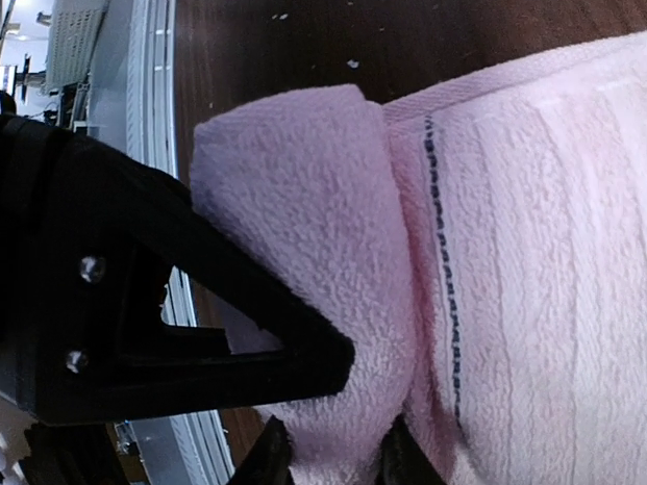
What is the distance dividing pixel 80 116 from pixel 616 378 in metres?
0.897

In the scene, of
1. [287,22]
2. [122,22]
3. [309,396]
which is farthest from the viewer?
[122,22]

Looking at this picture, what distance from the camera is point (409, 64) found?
9.0 centimetres

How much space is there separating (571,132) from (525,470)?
0.082 metres

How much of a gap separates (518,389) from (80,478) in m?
0.136

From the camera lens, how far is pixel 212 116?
0.582ft

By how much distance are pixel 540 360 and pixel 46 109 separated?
150.58 inches

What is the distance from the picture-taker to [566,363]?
6.1 cm

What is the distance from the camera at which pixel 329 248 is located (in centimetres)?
7.5

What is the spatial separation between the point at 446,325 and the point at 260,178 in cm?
5.6

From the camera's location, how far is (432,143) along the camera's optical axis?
8.2 centimetres

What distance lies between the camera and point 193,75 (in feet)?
0.639

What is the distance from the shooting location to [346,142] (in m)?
0.075

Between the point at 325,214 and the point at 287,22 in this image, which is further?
the point at 287,22

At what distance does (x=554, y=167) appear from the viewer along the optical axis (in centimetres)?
6.1

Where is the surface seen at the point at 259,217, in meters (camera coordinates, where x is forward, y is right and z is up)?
(0.072, -0.013, 0.005)

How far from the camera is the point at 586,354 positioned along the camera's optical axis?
0.057 m

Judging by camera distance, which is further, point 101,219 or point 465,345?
point 465,345

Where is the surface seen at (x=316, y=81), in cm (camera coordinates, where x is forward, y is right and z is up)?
(11.8, -0.3, 5.8)

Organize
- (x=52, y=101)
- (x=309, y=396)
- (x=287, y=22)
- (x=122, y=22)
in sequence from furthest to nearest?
1. (x=52, y=101)
2. (x=122, y=22)
3. (x=287, y=22)
4. (x=309, y=396)

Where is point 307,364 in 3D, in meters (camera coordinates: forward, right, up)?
(0.077, -0.004, -0.028)

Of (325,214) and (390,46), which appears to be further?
(390,46)

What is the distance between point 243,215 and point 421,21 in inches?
2.92
